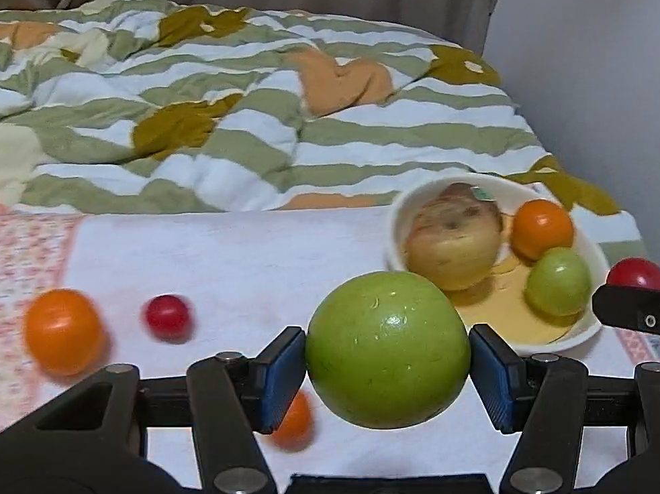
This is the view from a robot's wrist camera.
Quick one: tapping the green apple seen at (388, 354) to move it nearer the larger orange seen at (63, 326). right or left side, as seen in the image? Right
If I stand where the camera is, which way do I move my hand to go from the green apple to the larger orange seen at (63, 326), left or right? Left
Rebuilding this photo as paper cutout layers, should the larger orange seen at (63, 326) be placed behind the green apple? Yes
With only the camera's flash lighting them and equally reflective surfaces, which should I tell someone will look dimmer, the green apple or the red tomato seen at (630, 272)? The red tomato
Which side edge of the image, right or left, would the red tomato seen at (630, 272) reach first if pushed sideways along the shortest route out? Right
